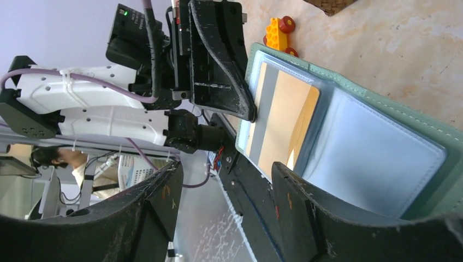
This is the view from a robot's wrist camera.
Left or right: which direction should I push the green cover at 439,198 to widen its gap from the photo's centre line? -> Right
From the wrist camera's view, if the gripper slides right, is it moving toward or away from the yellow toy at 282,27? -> Toward
